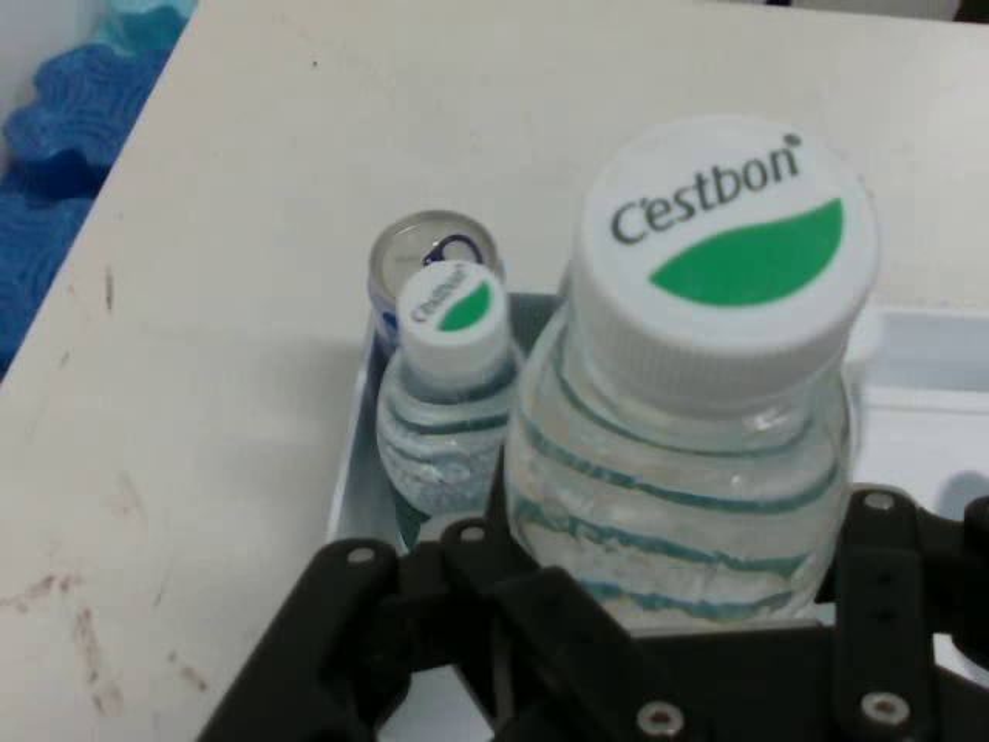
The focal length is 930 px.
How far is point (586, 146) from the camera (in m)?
0.58
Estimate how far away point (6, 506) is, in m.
0.45
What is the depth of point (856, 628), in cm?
11.1
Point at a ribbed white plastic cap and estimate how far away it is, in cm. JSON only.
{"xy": [455, 333], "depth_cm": 26.6}
